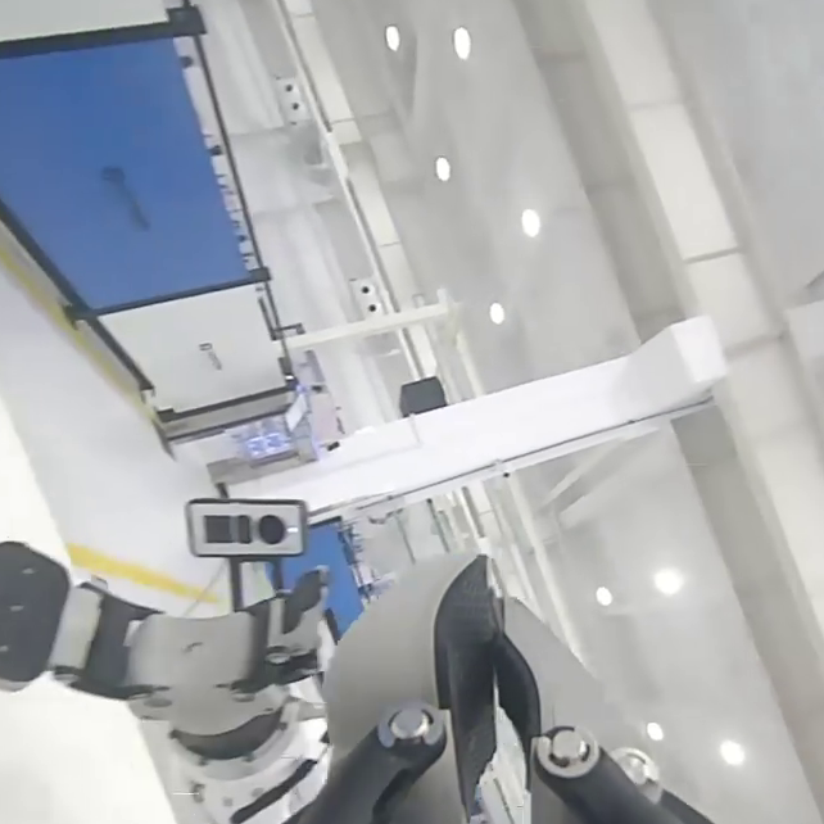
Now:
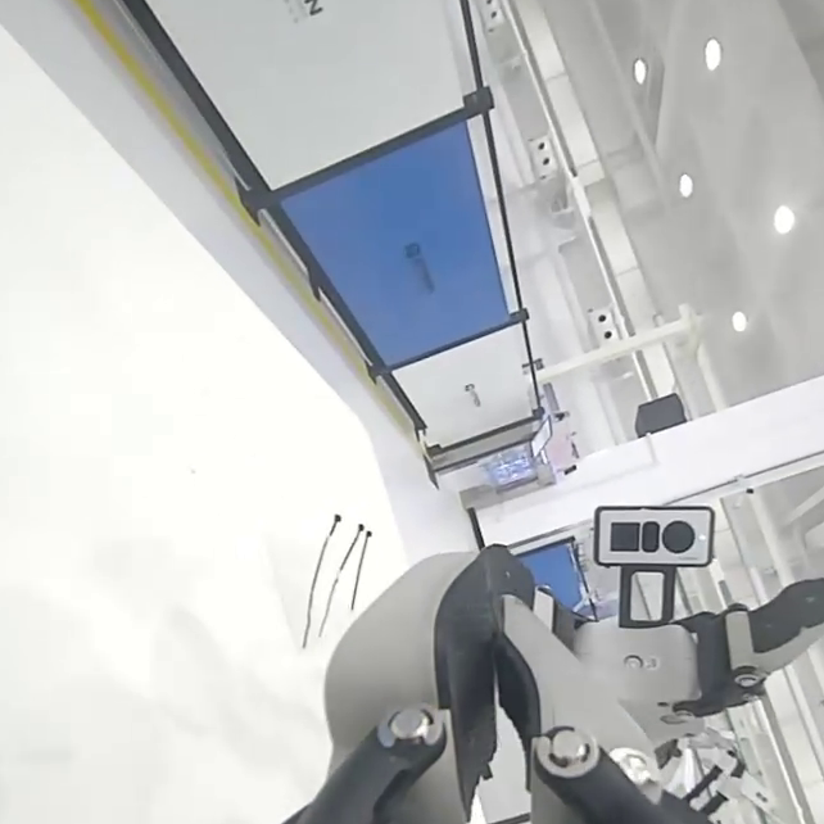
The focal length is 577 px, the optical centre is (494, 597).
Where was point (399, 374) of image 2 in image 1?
[110, 321]
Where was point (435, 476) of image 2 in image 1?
[170, 446]
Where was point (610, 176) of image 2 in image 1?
[367, 140]
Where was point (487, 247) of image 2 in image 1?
[212, 190]
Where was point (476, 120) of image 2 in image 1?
[185, 41]
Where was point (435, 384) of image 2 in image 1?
[159, 338]
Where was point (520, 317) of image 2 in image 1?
[261, 276]
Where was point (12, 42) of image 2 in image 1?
out of view
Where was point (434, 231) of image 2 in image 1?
[149, 163]
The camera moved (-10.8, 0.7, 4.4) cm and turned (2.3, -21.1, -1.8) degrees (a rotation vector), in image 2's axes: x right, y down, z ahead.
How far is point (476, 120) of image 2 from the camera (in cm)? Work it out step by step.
Match in image 1: (185, 41)
Lens distortion: too large to triangulate
Depth ≈ 190.8 cm
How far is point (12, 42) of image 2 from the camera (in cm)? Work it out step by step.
Match in image 1: out of view, so can't triangulate
Depth ≈ 27.6 cm
